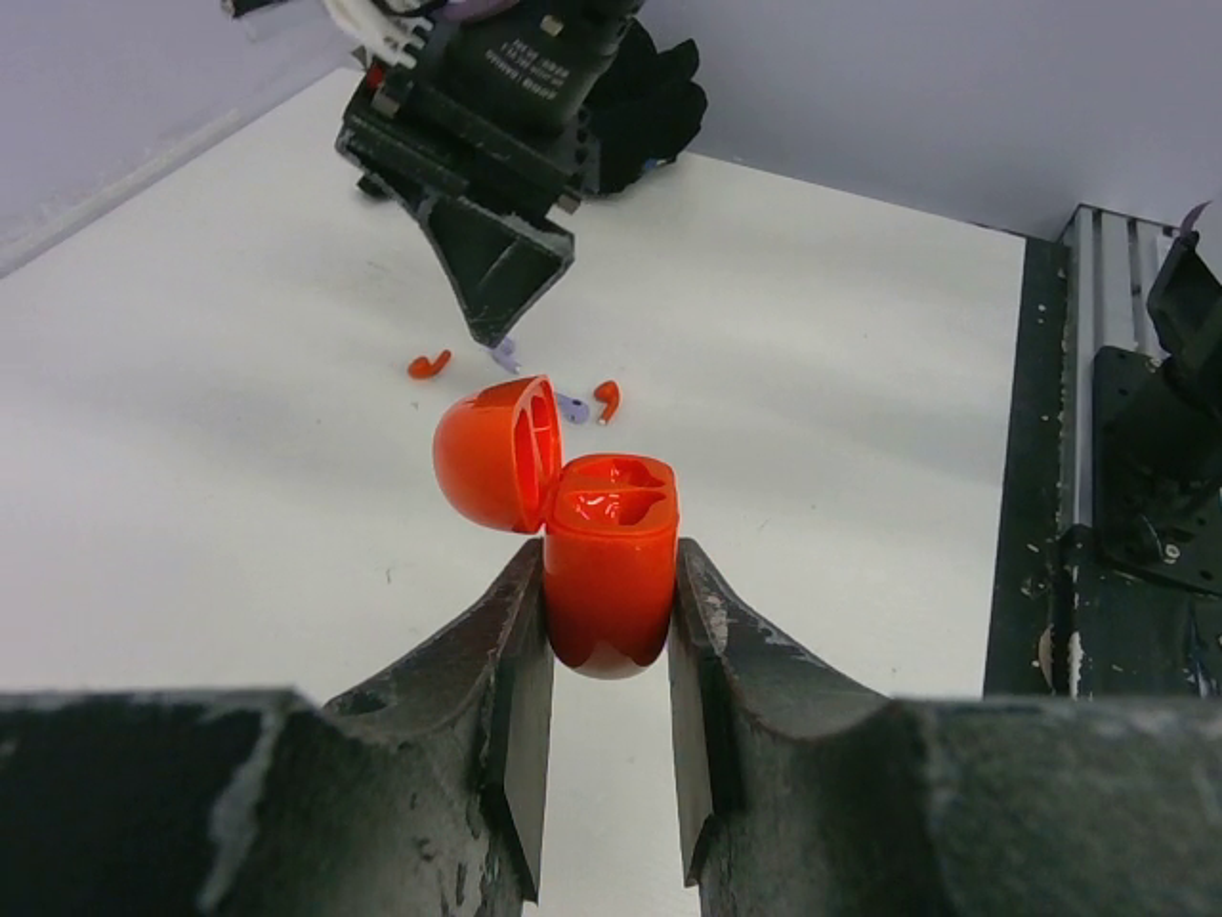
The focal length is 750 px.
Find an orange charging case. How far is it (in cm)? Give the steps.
Position in the image: (604, 511)
Opposite edges: (493, 388), (666, 638)
Apparent span = √((666 − 493)² + (638 − 388)²) = 304 px
True span ≈ 4.7 cm
Depth = focal length × true span ÷ apparent span = 750 × 4.7 ÷ 304 = 11.6 cm
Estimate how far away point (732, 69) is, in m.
0.70
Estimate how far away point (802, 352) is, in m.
0.53
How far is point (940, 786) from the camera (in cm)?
3.2
